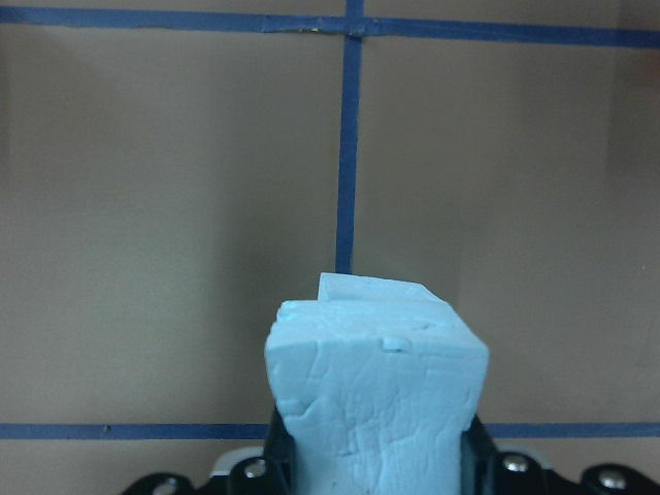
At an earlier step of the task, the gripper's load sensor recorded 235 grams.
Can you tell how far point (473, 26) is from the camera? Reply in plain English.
Its depth is about 26.6 centimeters.
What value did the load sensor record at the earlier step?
235 grams
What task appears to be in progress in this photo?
Handling a light blue object with a gripper
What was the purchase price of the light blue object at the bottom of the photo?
The purchase price cannot be determined from the photo.
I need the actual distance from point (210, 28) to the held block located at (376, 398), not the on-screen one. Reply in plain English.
Around 22.1 centimeters.
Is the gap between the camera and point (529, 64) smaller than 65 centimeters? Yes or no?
yes
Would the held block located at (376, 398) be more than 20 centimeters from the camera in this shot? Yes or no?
no
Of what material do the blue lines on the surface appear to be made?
Adhesive tape
